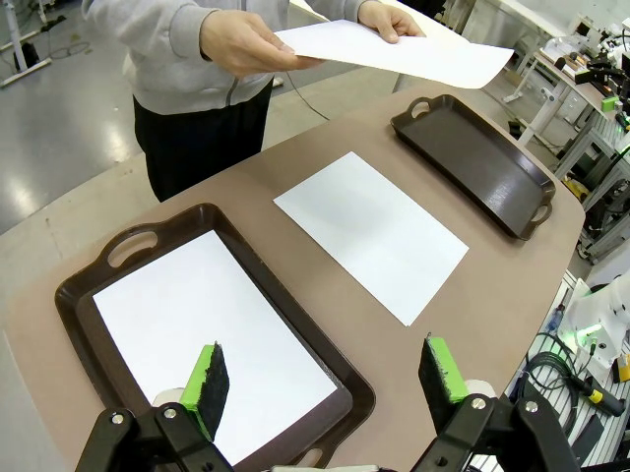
what's the real distance the tray seen at (449, 135) to the sheet seen at (392, 246) ~0.384m
So how far away from us is the tray seen at (449, 135) in this picture? ~0.786m
Tell me the actual length of the sheet seen at (392, 246). ~0.297m
